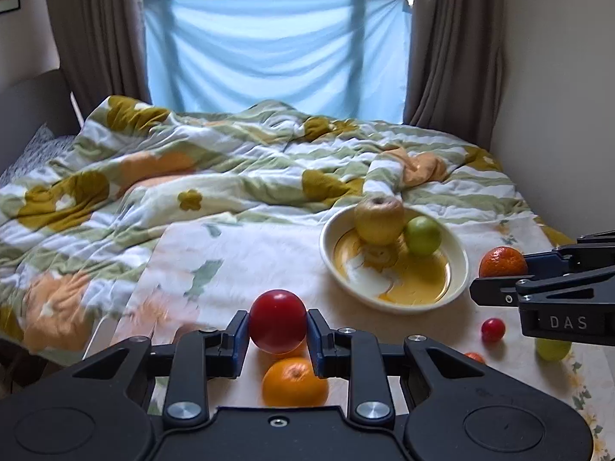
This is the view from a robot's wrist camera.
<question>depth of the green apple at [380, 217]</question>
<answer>It's 15.0 in away.</answer>
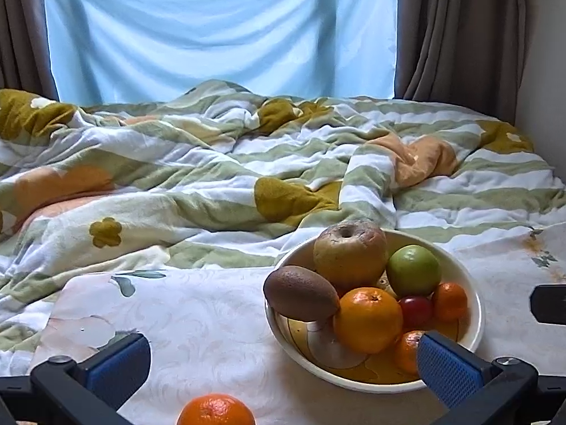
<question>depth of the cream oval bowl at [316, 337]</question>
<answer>It's 14.3 in away.</answer>
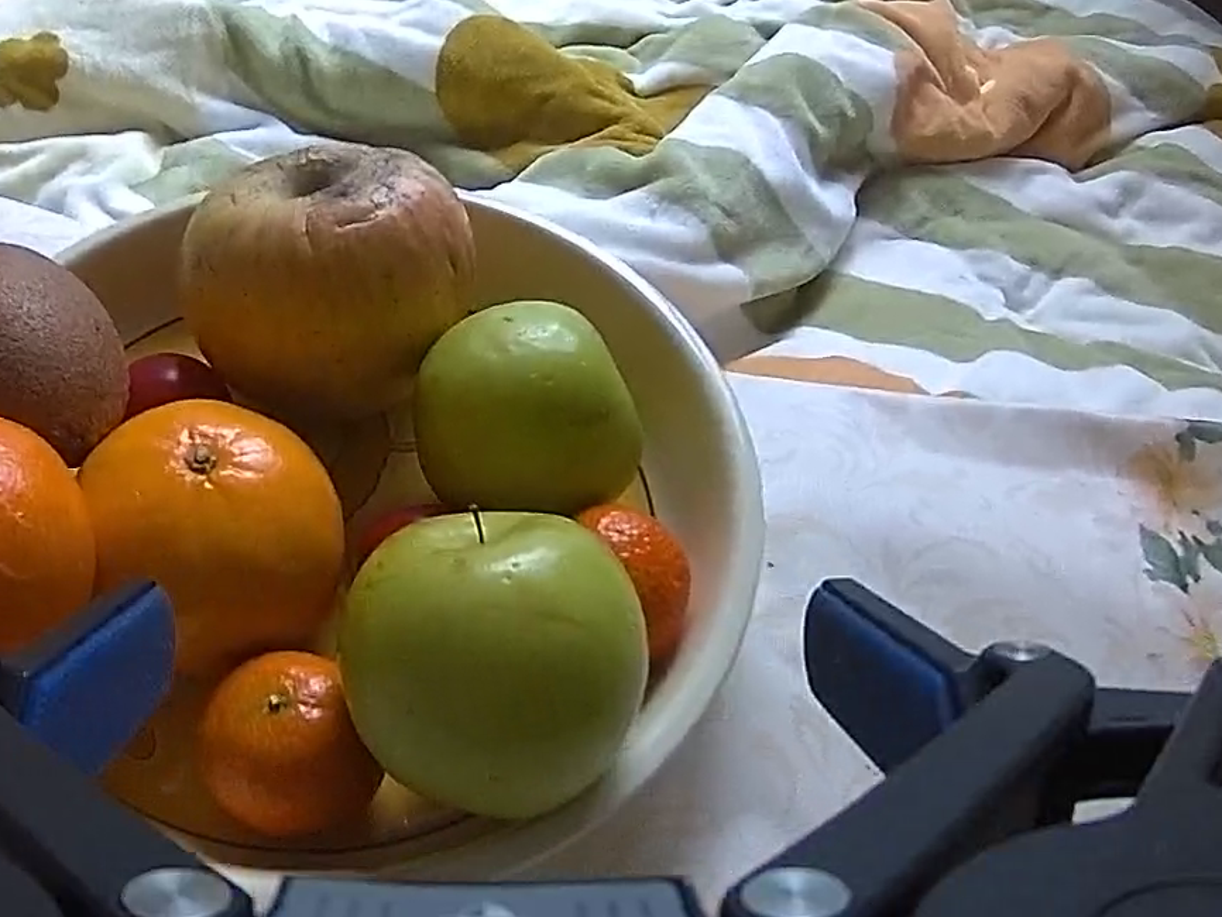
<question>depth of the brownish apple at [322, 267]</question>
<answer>It's 8.9 in away.</answer>
